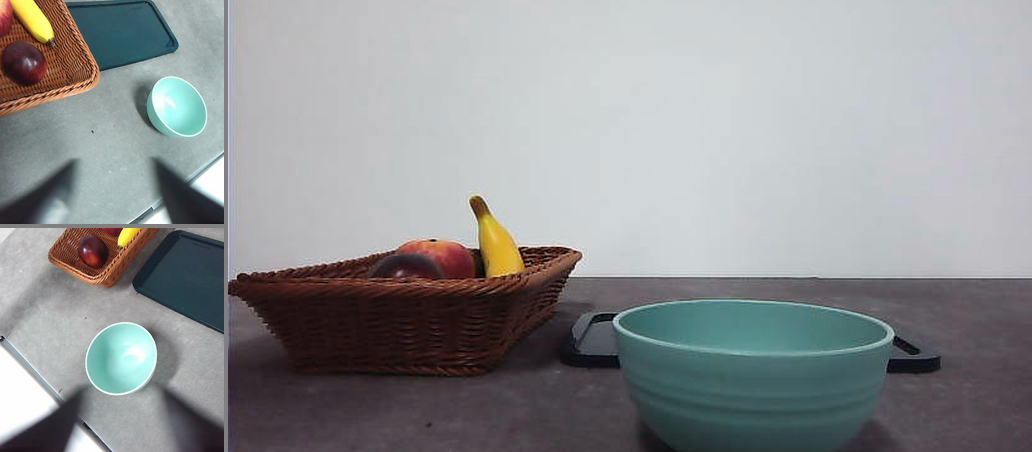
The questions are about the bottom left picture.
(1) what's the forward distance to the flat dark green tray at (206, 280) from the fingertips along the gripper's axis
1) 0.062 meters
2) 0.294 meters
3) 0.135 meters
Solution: 2) 0.294 meters
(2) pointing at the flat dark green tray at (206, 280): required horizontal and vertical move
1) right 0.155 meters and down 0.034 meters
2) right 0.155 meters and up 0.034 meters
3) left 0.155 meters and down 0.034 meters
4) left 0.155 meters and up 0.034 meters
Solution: 2) right 0.155 meters and up 0.034 meters
